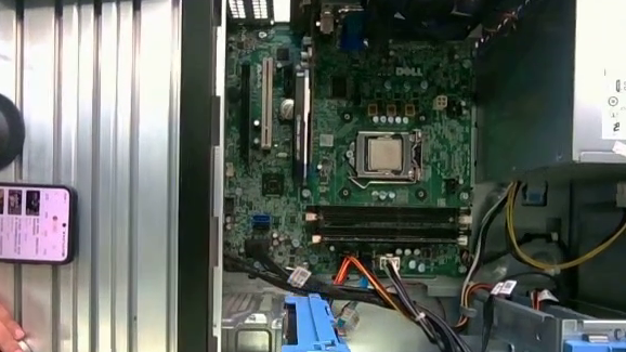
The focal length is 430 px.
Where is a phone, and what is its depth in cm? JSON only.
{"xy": [20, 222], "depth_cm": 42.4}
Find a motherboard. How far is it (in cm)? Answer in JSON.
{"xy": [349, 161], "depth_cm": 42.2}
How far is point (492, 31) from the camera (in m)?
0.397
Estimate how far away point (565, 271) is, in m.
0.424
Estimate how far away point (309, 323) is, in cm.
19.2
